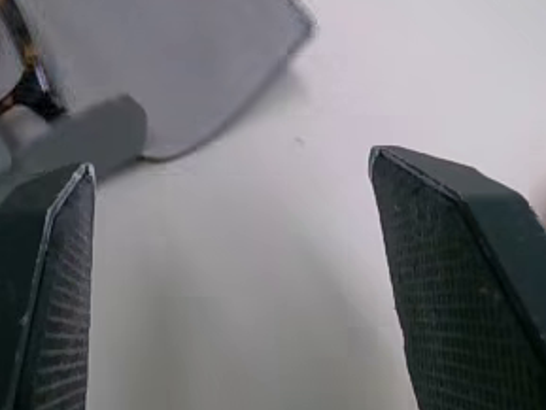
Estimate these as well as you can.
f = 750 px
- Let me check the distance from the surface at (x=220, y=68) to the surface at (x=418, y=184).
1: 26.6 centimeters 2: 15.3 centimeters
- 2
- Compute the depth of the surface at (x=418, y=184) in camera coordinates.
1: 32.1 centimeters 2: 61.3 centimeters 3: 16.9 centimeters 4: 8.8 centimeters
- 4
- Which is farther out, the surface at (x=220, y=68) or the surface at (x=246, y=375)?
1: the surface at (x=220, y=68) 2: the surface at (x=246, y=375)
- 1
- If you measured from the camera, would the surface at (x=187, y=8) or the surface at (x=393, y=163) be closer?
1: the surface at (x=393, y=163) 2: the surface at (x=187, y=8)
- 1
- What's the camera depth reading for the surface at (x=136, y=31)?
1: 23.3 centimeters 2: 12.9 centimeters
- 1
- depth from camera for the surface at (x=469, y=329)
1: 7.6 centimeters 2: 11.2 centimeters
- 1
